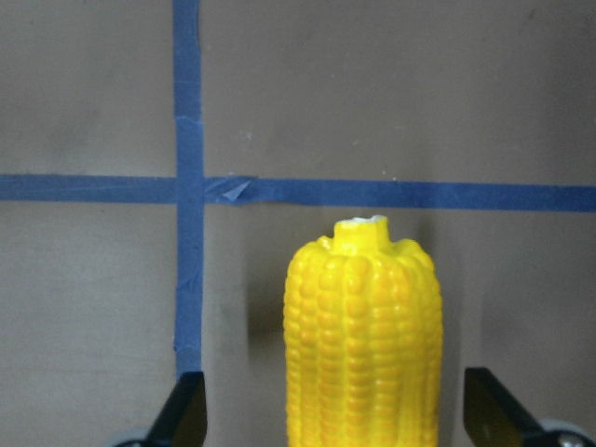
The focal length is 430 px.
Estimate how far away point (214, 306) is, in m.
0.166
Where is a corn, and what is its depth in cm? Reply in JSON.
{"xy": [363, 325], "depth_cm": 12.4}
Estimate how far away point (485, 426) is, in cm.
12.9
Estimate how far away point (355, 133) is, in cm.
15.9
